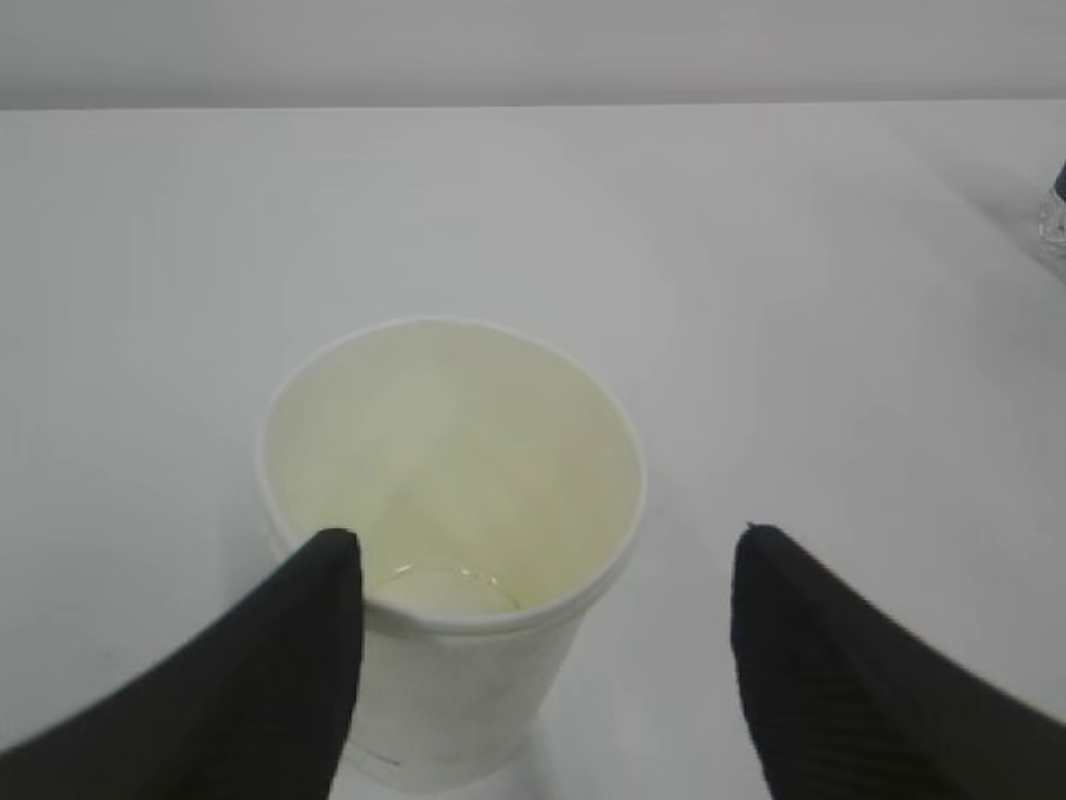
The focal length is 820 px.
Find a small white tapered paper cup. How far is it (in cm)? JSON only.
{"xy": [450, 542], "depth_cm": 21.1}
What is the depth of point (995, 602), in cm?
23.8
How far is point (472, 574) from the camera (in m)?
0.218
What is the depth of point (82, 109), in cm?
43.0
